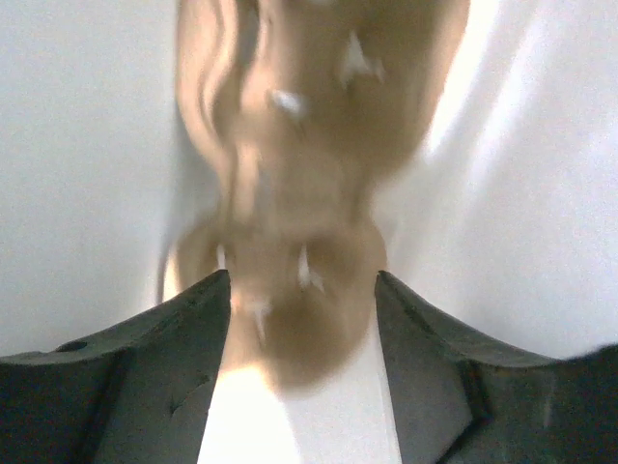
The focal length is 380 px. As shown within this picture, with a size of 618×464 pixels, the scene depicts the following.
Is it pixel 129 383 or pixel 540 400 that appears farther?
pixel 129 383

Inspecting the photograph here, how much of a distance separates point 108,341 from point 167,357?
1.4cm

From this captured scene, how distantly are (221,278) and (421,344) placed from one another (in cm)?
7.7

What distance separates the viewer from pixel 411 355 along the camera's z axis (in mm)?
92

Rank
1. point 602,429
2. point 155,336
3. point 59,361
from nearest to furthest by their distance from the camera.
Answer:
1. point 602,429
2. point 59,361
3. point 155,336

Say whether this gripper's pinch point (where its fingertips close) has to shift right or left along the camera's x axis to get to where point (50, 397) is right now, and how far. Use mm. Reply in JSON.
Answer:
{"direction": "left", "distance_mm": 31}

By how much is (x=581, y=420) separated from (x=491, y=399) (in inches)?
0.55

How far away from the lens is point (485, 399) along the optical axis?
0.053m

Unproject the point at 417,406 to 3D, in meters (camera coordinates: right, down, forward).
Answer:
(0.023, 0.041, 0.087)

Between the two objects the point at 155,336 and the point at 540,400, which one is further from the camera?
the point at 155,336

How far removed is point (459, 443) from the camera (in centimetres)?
6.7

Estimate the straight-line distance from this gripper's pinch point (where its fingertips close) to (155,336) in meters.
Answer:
0.073

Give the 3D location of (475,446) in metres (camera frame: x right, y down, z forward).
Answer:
(0.026, 0.036, 0.062)

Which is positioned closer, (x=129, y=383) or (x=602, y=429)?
(x=602, y=429)

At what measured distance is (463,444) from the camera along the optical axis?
6.6cm

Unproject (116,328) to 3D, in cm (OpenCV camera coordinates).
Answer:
(-4.6, 2.3, 8.7)

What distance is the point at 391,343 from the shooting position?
0.117 meters

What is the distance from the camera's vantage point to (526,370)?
43 millimetres

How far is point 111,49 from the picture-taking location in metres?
0.161

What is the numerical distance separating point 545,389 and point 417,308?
0.184ft

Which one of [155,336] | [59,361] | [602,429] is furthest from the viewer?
[155,336]

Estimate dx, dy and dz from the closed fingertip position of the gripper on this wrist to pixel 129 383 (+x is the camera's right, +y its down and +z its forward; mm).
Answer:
(-29, 10, -79)

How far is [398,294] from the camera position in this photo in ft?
0.371

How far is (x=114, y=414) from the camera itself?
0.065 metres

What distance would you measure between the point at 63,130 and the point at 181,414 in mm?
145

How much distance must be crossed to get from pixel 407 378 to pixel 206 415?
2.51 inches
